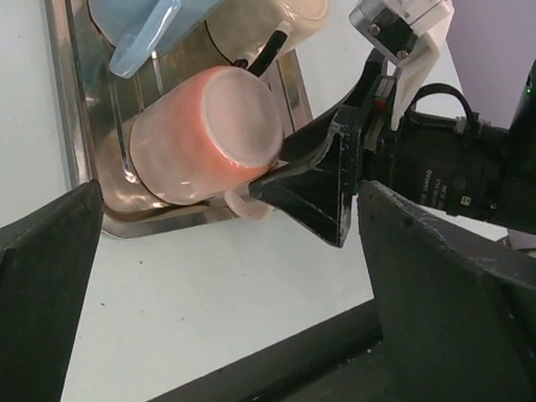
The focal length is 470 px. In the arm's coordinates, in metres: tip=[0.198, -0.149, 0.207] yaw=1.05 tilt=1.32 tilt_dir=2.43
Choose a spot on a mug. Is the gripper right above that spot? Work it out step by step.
Mug: at (206, 147)
Spot straight below the gripper: (40, 258)
Error right in the image ≈ 0.070 m
Error up in the image ≈ 0.065 m
Image right, in the arm's axes = (cos(yaw), sin(yaw)) = (cos(1.05), sin(1.05)) = (0.498, 0.867)
Image up, in the arm's axes = (-sin(yaw), cos(yaw)) = (-0.867, 0.498)
Move = error right * image right + error up * image up = 0.070 * (0.498, 0.867) + 0.065 * (-0.867, 0.498) = (-0.021, 0.093) m
Target = tip + move = (0.198, -0.149) + (-0.021, 0.093) = (0.177, -0.056) m
Distance to move = sqrt((-0.021)^2 + 0.093^2) = 0.095 m
Lined up (within 0.02 m)? 0.095 >= 0.02, so no
